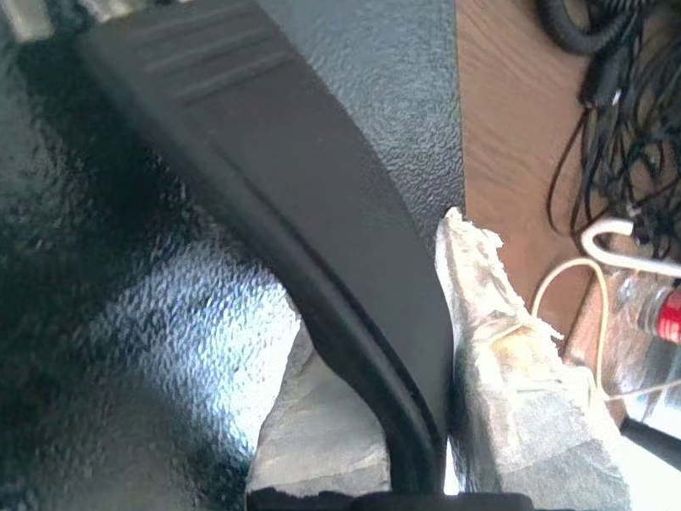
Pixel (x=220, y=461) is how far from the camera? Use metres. 0.199
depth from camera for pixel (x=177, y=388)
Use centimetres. 18.3
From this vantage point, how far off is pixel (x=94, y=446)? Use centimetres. 16.7
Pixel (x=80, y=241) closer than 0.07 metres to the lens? no
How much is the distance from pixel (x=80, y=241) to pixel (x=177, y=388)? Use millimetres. 59
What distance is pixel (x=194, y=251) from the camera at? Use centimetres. 18.0
